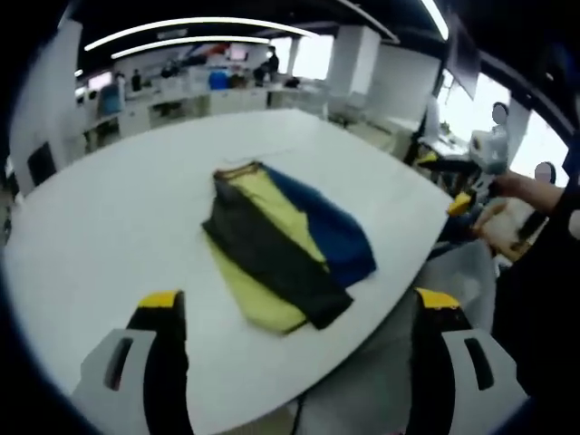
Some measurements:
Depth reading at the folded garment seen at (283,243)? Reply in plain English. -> The image puts the folded garment seen at (283,243) at a depth of 35.6 cm.
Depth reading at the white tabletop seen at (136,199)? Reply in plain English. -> The image puts the white tabletop seen at (136,199) at a depth of 37.8 cm.
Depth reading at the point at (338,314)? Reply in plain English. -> The image puts the point at (338,314) at a depth of 27.2 cm.
